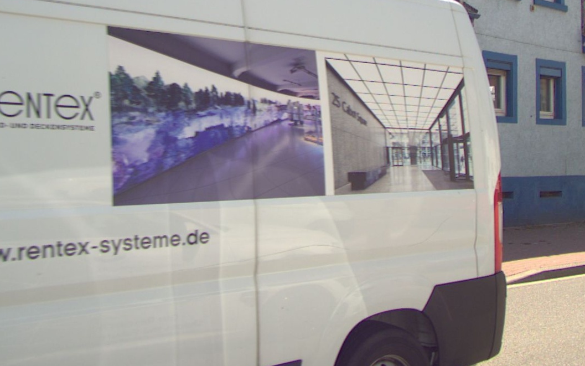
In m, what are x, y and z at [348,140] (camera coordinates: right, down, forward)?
(0.27, -0.20, 2.68)

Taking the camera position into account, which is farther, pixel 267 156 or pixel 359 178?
pixel 359 178

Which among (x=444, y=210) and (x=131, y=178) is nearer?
(x=131, y=178)

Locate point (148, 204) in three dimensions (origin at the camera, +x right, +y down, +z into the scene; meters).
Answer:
(-0.56, 0.08, 2.06)

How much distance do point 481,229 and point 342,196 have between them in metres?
1.06

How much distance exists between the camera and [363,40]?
2778mm

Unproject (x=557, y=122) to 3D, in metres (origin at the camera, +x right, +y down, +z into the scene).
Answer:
(6.49, -1.45, 14.06)

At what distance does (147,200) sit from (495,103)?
2.23m

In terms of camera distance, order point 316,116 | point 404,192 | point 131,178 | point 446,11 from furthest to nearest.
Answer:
point 446,11 > point 404,192 > point 316,116 > point 131,178

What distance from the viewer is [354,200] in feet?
8.75

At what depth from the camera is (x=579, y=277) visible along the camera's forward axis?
313 inches

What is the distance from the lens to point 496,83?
132 inches

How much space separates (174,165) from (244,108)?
0.41 meters

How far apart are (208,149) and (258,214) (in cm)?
34

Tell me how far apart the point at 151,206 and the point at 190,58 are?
61 centimetres

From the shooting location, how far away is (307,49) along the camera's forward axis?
257cm

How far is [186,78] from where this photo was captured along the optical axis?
2180 millimetres

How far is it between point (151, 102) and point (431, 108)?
1.60m

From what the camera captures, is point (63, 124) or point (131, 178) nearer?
point (63, 124)

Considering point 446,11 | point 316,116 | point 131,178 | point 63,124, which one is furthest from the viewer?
point 446,11

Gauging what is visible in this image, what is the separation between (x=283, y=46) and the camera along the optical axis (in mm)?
2485

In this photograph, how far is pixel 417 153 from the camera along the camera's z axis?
2.95 m

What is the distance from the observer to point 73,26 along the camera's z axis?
1.93 meters
